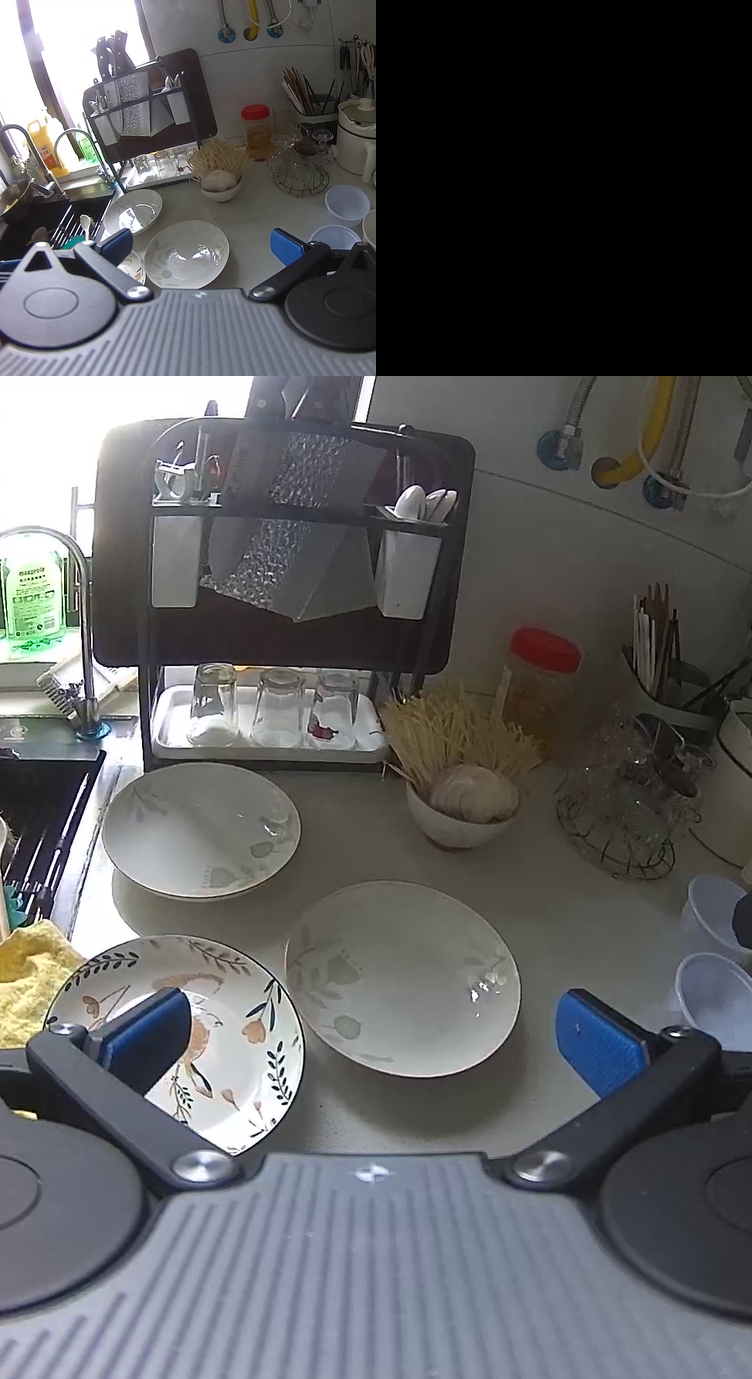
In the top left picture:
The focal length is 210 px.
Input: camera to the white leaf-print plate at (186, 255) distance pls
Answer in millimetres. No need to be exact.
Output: 456 mm
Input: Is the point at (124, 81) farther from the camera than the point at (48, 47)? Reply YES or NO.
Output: NO
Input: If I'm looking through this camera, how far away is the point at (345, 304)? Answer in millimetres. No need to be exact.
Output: 41 mm
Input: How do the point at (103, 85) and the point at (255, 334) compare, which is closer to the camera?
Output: the point at (255, 334)
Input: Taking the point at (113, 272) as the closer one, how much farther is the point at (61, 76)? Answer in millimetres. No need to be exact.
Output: 669 mm
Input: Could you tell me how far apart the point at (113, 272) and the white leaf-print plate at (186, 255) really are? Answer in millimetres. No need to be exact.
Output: 406 mm
